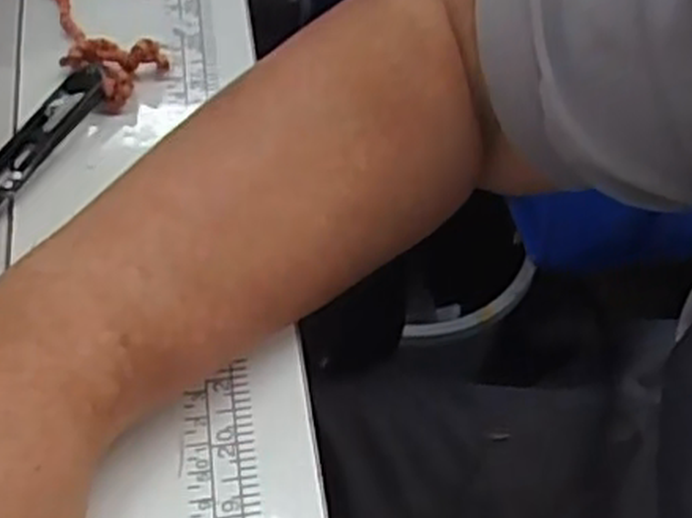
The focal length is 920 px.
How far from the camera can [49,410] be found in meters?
0.268

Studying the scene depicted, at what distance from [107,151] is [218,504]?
166 mm

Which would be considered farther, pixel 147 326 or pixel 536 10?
pixel 536 10

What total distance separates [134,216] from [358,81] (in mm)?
94

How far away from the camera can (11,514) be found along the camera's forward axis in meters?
0.256

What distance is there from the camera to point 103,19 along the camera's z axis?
0.431 meters

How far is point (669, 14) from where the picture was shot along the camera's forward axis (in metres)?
0.292

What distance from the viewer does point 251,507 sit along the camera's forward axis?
300 mm

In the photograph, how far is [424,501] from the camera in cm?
48.7

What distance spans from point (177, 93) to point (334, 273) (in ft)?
0.439

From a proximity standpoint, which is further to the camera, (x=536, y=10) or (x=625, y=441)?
(x=625, y=441)

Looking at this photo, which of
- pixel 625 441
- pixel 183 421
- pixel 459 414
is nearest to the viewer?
pixel 183 421

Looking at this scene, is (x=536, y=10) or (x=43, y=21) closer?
(x=536, y=10)

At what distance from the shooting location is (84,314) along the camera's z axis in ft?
0.927

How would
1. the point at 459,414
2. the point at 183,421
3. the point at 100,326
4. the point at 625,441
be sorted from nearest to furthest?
the point at 100,326, the point at 183,421, the point at 625,441, the point at 459,414

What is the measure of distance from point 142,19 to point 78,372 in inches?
8.55

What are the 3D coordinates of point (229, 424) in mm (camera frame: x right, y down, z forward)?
(-40, 57, 317)

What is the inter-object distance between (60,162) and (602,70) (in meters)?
0.218

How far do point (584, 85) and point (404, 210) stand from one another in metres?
0.078

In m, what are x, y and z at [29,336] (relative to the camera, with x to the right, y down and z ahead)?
(-0.096, 0.024, 0.278)

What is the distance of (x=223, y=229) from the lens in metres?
0.306

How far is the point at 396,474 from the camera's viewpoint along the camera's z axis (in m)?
0.497

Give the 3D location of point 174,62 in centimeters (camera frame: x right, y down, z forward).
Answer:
(-7.7, -8.8, 41.4)
